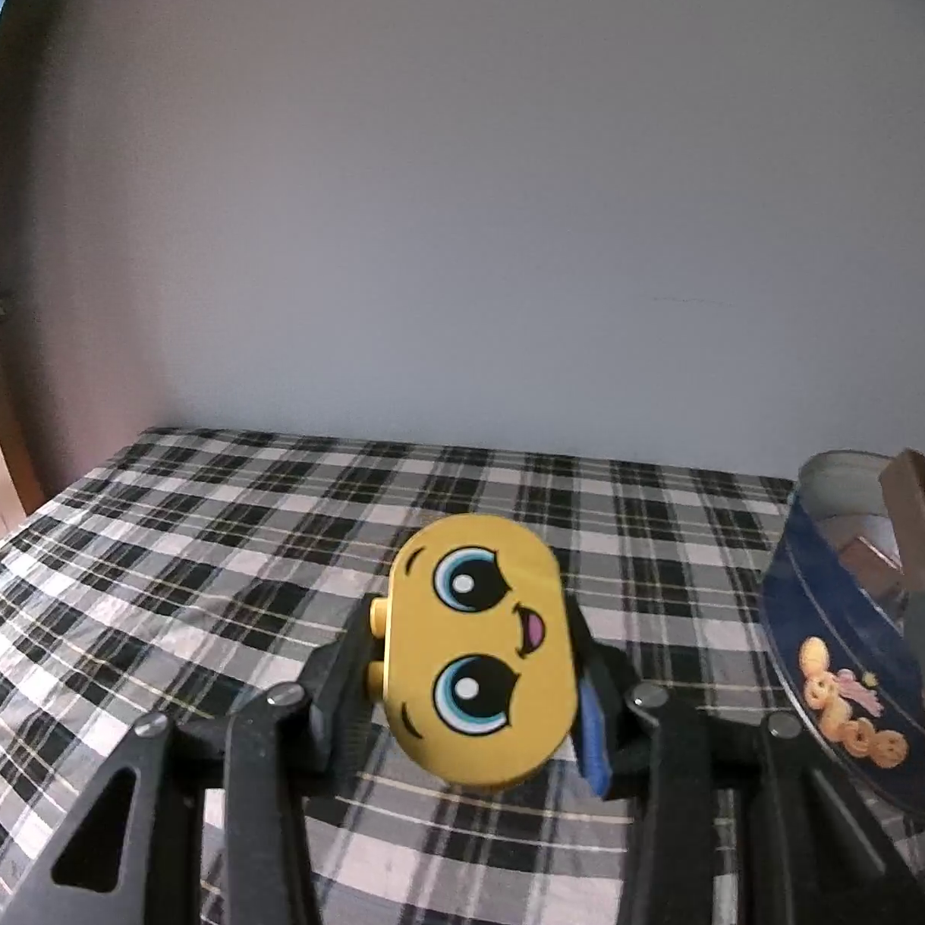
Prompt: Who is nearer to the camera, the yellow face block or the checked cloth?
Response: yellow face block

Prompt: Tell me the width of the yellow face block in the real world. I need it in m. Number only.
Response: 0.038

